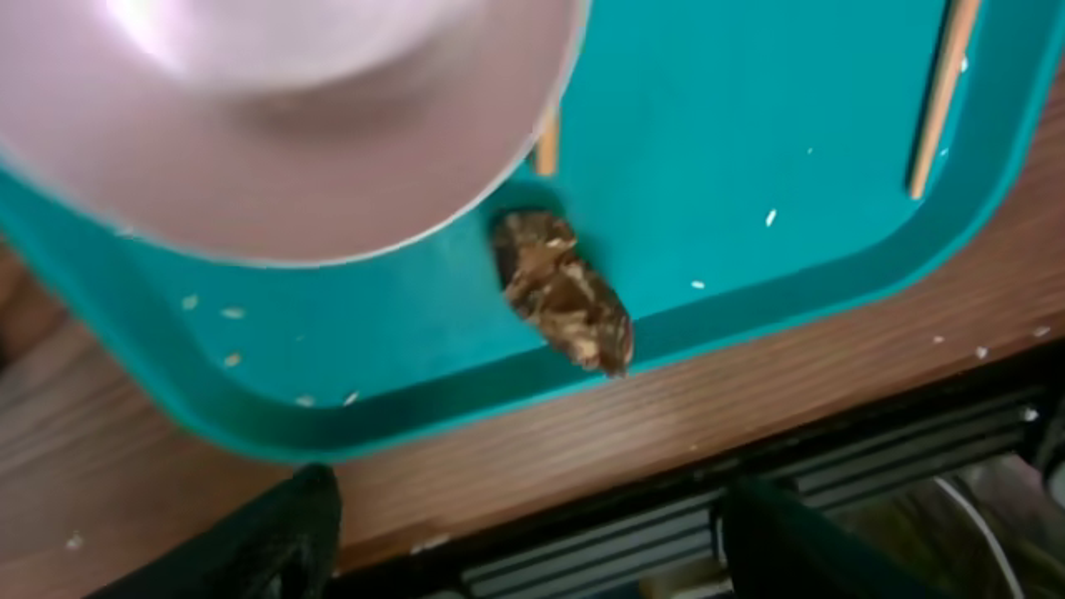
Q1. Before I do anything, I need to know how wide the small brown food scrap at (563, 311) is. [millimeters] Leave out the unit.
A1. 29

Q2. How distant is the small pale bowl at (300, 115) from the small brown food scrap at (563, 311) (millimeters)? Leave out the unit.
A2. 94

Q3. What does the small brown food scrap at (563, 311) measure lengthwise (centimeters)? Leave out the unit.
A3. 6.5

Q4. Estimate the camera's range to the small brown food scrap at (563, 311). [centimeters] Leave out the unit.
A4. 17.5

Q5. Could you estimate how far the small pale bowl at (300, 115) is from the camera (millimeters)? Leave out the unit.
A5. 143

